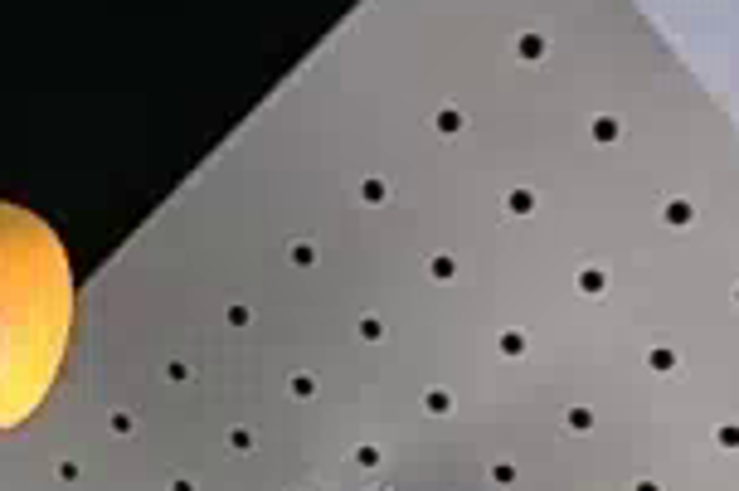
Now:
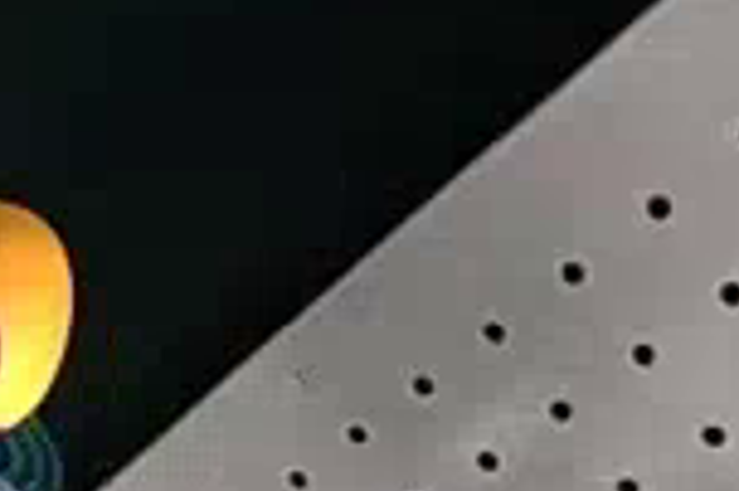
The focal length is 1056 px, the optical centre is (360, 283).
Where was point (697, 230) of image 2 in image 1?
[408, 210]
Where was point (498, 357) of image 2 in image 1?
[243, 339]
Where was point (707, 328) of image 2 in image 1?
[424, 301]
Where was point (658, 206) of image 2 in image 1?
[372, 190]
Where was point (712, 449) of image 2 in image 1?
[437, 414]
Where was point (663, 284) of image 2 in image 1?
[383, 262]
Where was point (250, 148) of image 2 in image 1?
[17, 153]
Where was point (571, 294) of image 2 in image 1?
[303, 275]
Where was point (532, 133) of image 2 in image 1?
[258, 126]
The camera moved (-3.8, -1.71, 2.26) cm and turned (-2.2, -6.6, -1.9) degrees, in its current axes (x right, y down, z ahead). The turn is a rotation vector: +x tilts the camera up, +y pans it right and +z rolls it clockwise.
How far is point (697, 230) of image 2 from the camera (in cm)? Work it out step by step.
Match in image 1: (408, 210)
Lens distortion: small
Without the rotation = (408, 210) rotated by (2.2, 6.6, 1.9) degrees = (535, 172)
Disparity in x = 535 - 697 = -162 px
Pixels from centre = 535 - 360 = 175 px
Depth = (focal length * move right - pixels from centre * move ahead) / disparity = (1056 * (-3.8) - 175 * 2.26) / (-162) = (-4012.8 - 395.5) / (-162) = -4408.3 / (-162) = 27.2 cm
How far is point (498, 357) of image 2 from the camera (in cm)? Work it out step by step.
Match in image 1: (243, 339)
Lens distortion: small
Without the rotation = (243, 339) rotated by (2.2, 6.6, 1.9) degrees = (364, 296)
Disparity in x = 364 - 498 = -134 px
Pixels from centre = 364 - 360 = 4 px
Depth = (focal length * move right - pixels from centre * move ahead) / disparity = (1056 * (-3.8) - 4 * 2.26) / (-134) = (-4012.8 - 9.04) / (-134) = -4021.84 / (-134) = 30.0 cm
